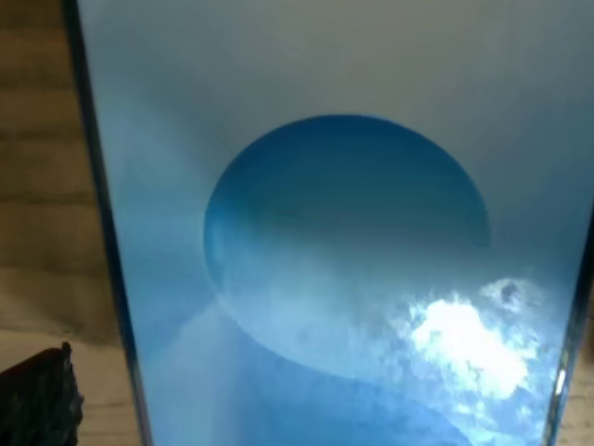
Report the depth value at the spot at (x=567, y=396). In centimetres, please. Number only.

10.3

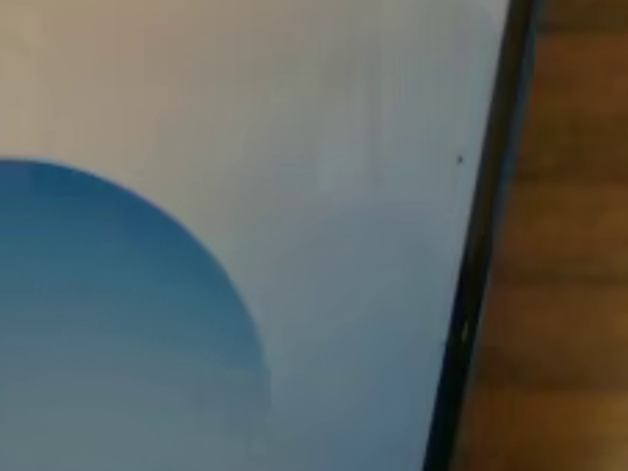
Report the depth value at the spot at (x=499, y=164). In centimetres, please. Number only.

7.8

